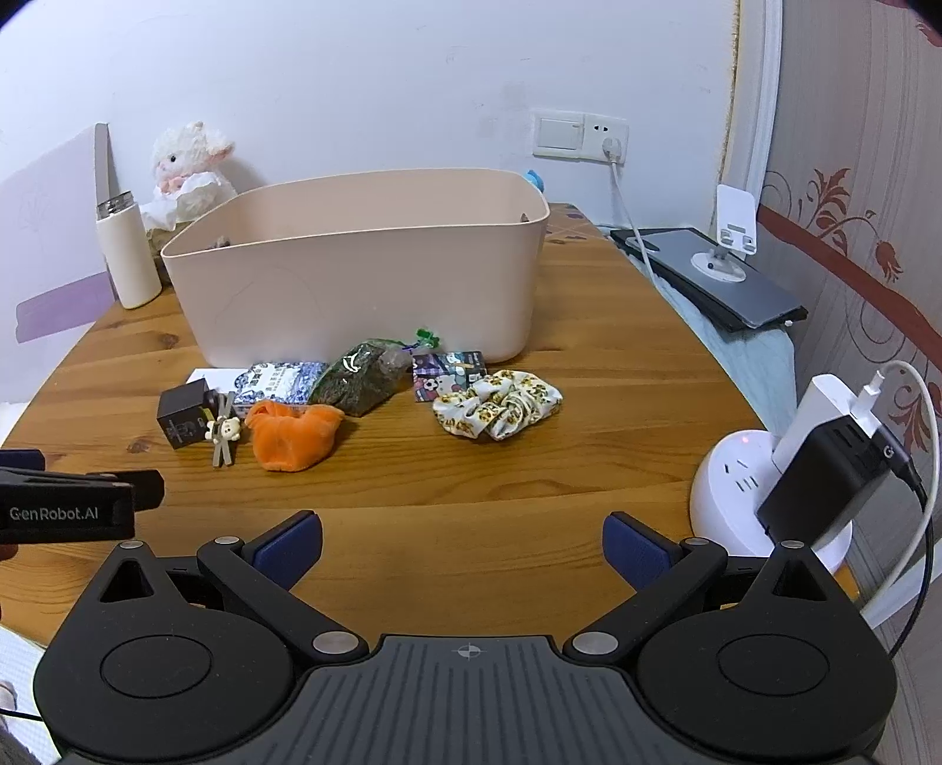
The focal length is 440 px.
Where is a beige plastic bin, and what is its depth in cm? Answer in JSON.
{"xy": [328, 264], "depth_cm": 26.1}
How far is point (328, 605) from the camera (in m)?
0.199
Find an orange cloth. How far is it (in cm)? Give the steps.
Pixel: (289, 442)
Edges: (289, 471), (295, 412)
Span in pixels = √((295 - 289)² + (471 - 412)²) = 59 px
Real span ≈ 3.7 cm
Distance from the camera = focal length × real span / span in pixels = 440 × 3.7 / 59 = 27.6 cm
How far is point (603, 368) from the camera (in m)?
0.344
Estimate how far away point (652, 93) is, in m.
0.578
